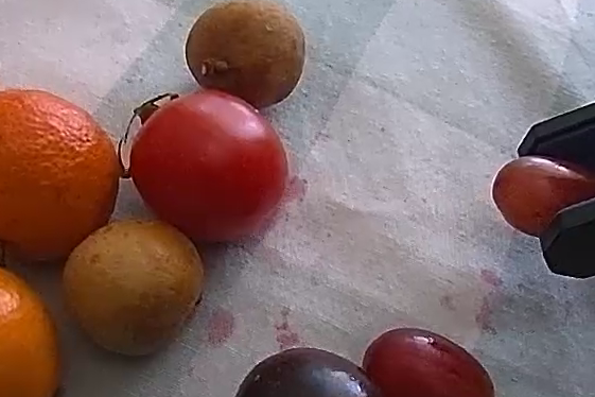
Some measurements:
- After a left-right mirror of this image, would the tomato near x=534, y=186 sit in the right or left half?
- left
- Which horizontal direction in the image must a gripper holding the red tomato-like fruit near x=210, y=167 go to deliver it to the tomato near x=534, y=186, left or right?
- right
